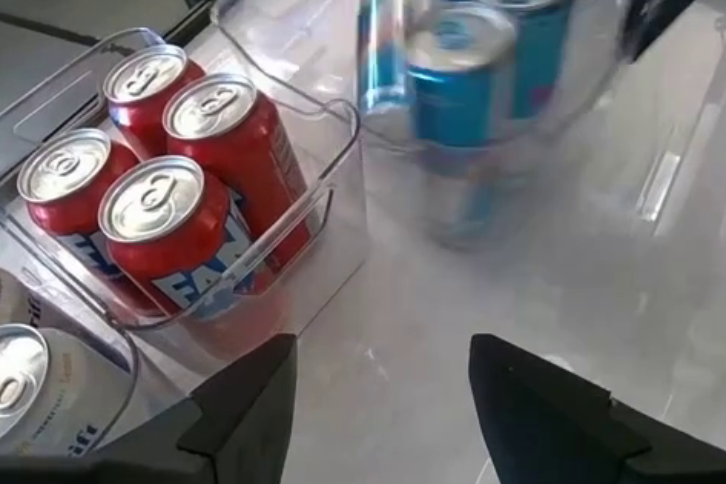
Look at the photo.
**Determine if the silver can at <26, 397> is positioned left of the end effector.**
Yes.

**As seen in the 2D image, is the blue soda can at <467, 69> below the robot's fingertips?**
No.

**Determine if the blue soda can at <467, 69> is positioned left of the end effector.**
No.

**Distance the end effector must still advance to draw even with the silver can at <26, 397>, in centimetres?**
Around 6.6 centimetres.

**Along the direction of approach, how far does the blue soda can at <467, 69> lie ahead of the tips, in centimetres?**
Around 15.9 centimetres.

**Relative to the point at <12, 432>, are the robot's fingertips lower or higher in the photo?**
Higher.

